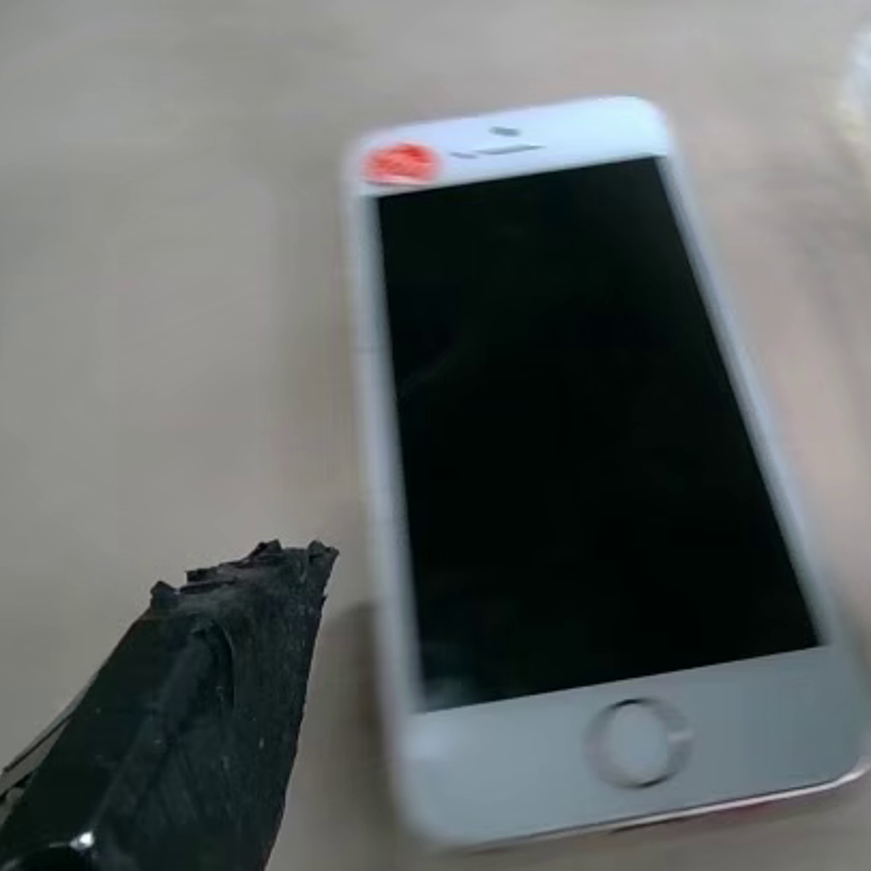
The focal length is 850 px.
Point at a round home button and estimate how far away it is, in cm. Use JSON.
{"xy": [638, 739], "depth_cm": 9.5}
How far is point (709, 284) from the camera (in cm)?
12.7
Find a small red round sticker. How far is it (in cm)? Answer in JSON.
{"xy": [404, 161], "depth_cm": 14.0}
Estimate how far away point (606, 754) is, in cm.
9.5
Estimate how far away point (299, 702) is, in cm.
9.6
